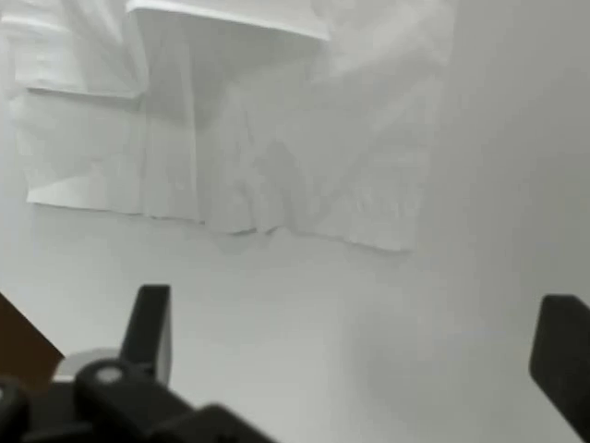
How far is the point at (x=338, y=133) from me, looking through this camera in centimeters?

roughly 29.2 centimetres

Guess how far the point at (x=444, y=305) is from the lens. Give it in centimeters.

roughly 32.3 centimetres

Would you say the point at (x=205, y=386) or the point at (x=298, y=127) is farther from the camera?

the point at (x=205, y=386)

